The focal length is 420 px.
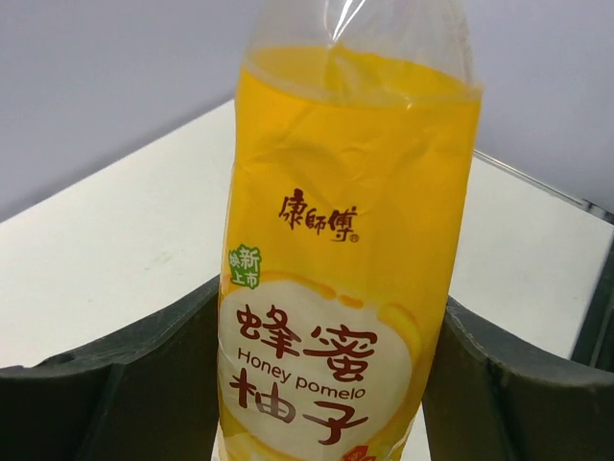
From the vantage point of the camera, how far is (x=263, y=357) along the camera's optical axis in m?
0.077

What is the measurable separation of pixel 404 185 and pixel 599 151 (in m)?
0.771

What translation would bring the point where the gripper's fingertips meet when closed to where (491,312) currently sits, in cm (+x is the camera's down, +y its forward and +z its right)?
(9.0, 38.1, 23.8)

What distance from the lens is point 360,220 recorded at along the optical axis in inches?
2.99

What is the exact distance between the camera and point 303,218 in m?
0.077

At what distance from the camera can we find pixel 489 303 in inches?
21.22

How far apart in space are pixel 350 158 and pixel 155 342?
5.0 cm

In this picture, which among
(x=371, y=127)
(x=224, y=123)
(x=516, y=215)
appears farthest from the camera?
(x=224, y=123)

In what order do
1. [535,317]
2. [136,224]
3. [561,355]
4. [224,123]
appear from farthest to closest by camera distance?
[224,123] > [136,224] > [535,317] > [561,355]

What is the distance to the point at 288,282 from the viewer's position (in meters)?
0.080

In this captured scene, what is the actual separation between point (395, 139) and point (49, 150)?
65.6cm

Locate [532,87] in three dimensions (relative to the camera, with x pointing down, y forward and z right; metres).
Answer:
(-0.244, 0.682, 0.387)

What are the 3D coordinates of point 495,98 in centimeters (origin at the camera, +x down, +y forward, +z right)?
(-24.1, 73.3, 34.4)

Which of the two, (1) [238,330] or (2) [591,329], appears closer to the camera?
(1) [238,330]

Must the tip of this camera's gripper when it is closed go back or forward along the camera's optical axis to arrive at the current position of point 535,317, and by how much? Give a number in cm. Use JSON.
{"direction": "forward", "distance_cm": 38.0}

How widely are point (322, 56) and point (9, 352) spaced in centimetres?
53.8

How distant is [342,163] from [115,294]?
1.709 ft

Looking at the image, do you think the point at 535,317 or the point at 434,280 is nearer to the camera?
the point at 434,280

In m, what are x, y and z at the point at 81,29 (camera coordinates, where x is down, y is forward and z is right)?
(-0.256, 0.549, -0.286)

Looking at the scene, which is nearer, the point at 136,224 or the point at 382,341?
the point at 382,341

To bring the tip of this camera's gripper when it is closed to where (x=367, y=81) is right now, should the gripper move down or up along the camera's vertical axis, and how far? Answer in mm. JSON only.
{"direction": "up", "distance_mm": 46}

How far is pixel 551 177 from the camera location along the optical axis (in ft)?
2.443

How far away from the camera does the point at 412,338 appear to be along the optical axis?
0.087 metres

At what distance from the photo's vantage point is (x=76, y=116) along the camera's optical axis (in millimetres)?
607

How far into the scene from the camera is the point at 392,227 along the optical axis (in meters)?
0.077

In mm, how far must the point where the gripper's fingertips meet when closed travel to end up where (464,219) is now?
550

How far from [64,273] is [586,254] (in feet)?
2.430
